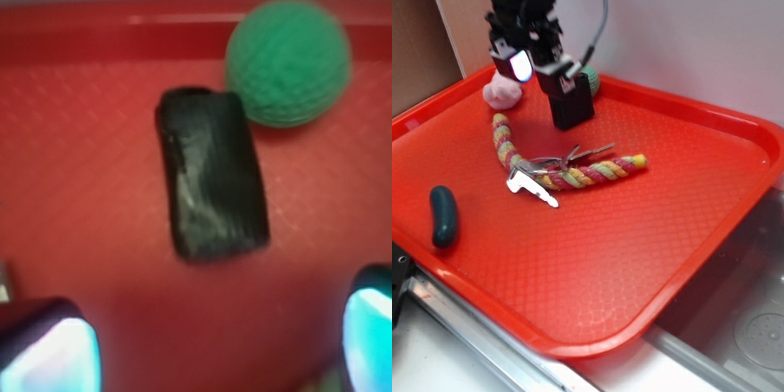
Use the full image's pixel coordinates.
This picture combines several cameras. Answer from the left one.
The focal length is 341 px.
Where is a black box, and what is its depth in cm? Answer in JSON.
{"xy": [211, 176], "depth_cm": 8.0}
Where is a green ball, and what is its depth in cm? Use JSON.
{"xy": [290, 62], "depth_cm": 9.4}
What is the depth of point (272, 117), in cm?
10.3
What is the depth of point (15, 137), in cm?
12.8
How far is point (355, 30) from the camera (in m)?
0.118
